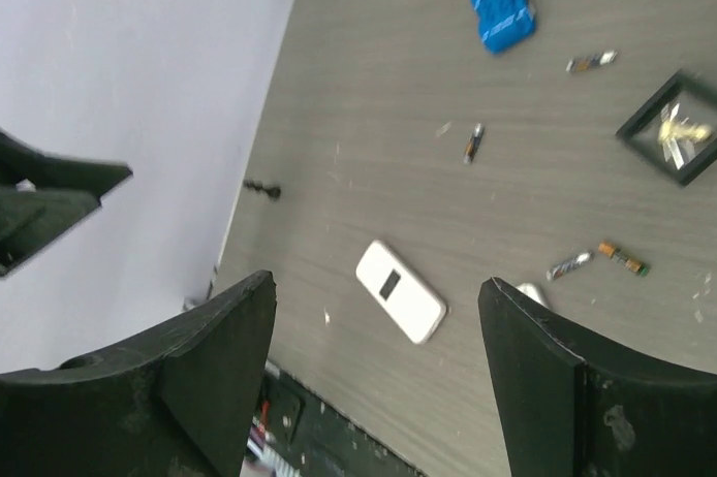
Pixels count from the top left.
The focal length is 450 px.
### How deep is the orange-ended battery @ (610, 250) relative to the fingertips, in the gripper's pointing direction? Answer in inches. Just the number.
6.0

### Can you confirm the orange-ended battery @ (610, 250) lies to the right of the end effector? Reply YES or NO.
YES

